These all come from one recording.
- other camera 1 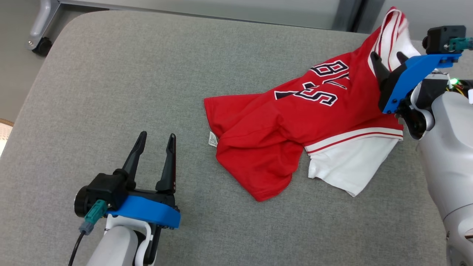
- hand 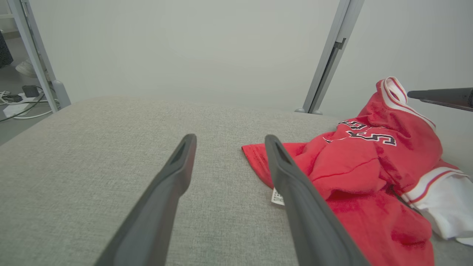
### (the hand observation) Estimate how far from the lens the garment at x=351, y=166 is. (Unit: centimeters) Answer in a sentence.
The garment at x=351, y=166 appears at a camera distance of 17.5 cm.

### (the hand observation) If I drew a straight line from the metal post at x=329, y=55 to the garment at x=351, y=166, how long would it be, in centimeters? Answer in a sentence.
The estimated distance from the garment at x=351, y=166 to the metal post at x=329, y=55 is 55.0 cm.

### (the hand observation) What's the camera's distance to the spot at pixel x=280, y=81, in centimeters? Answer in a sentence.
The spot at pixel x=280, y=81 lies at roughly 65.9 cm from the camera.

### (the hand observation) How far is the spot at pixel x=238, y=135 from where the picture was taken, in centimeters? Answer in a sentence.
Measured from the camera, the spot at pixel x=238, y=135 is 29.6 cm away.

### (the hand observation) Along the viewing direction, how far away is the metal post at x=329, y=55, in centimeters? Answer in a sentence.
Along the camera's viewing axis, the metal post at x=329, y=55 is 60.6 cm out.

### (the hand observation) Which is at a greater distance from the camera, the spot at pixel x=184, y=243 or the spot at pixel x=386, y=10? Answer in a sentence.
As for the spot at pixel x=184, y=243 and the spot at pixel x=386, y=10, the farther away is the spot at pixel x=386, y=10.

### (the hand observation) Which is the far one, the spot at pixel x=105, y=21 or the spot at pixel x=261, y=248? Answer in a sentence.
Of the spot at pixel x=105, y=21 and the spot at pixel x=261, y=248, the one with the larger depth is the spot at pixel x=105, y=21.

